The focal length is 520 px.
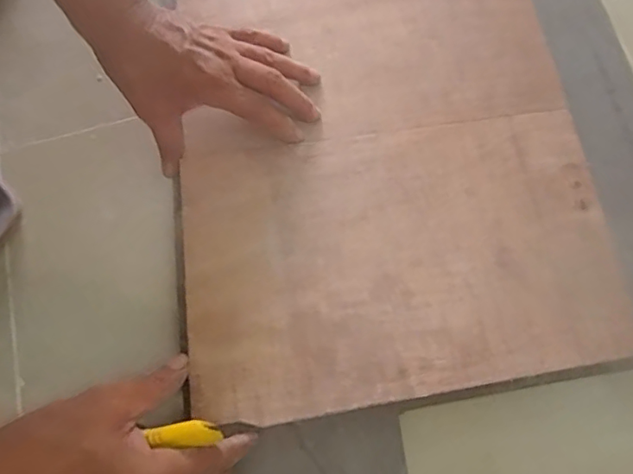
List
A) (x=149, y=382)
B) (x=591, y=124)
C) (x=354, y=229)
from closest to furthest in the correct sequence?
(x=149, y=382) → (x=354, y=229) → (x=591, y=124)

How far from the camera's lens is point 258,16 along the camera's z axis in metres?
0.466

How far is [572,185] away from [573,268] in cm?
7.0

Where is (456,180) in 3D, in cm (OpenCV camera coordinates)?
(11.6, -4.7, 41.7)

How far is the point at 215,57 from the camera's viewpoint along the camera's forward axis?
385 mm

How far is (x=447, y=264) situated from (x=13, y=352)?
1.112 feet

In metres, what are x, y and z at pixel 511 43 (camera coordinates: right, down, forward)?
(0.180, -0.178, 0.446)

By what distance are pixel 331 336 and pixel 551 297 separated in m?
0.168

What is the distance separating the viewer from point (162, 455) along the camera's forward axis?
341 mm

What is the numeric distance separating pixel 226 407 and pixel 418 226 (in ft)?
0.620

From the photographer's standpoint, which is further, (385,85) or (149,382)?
(385,85)

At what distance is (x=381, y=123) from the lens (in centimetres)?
43.1

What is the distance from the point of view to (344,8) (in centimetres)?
46.3

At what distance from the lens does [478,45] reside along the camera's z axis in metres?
0.447

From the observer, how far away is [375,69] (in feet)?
1.464

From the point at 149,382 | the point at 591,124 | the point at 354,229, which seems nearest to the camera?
the point at 149,382

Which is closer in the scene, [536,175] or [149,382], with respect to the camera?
[149,382]

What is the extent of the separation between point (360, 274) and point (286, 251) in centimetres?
6.0

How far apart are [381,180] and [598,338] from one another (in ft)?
0.665

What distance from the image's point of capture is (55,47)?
50.1 centimetres

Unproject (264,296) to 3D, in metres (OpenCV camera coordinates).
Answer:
(-0.037, 0.042, 0.401)

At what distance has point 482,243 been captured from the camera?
40.0 cm
